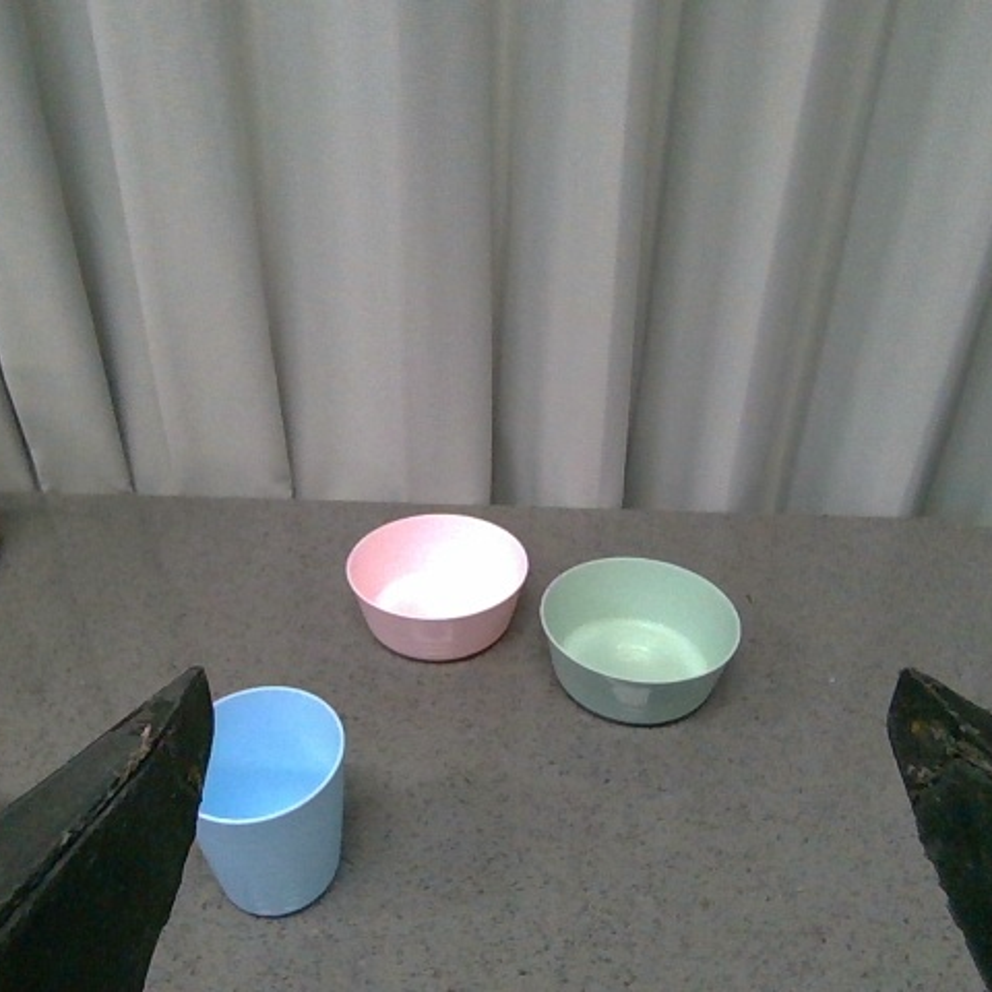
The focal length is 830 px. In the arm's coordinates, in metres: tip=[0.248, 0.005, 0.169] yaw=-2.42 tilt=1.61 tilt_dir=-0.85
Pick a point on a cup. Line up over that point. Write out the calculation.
Cup: at (271, 869)
Where the gripper would land: below the picture
Offset right in the picture ≈ -0.099 m
Offset up in the picture ≈ 0.159 m
Picture right, in the arm's axes = (cos(yaw), sin(yaw)) = (cos(-2.42), sin(-2.42)) = (-0.751, -0.661)
Picture up, in the arm's axes = (-sin(yaw), cos(yaw)) = (0.661, -0.751)
Move = offset right × picture right + offset up × picture up = -0.099 × (-0.751, -0.661) + 0.159 × (0.661, -0.751) = (0.179, -0.054) m
New position = tip + move = (0.248, 0.005) + (0.179, -0.054) = (0.427, -0.049) m
Length of the move = √(0.179² + (-0.054)²) = 0.187 m
Lined up before the move (within 0.02 m)? 0.187 ≥ 0.02, so no
